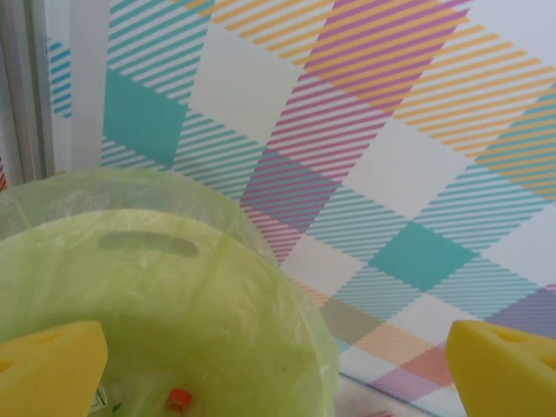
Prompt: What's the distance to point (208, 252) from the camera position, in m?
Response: Somewhere near 0.321m.

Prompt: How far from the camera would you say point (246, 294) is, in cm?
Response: I'd say 33.0cm.

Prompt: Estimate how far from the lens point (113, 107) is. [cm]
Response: That's 36.3cm.

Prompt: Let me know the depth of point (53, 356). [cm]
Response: Roughly 7.3cm from the viewpoint.

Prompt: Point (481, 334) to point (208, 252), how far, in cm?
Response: 26.6cm

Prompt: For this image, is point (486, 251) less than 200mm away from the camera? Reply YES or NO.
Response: NO.

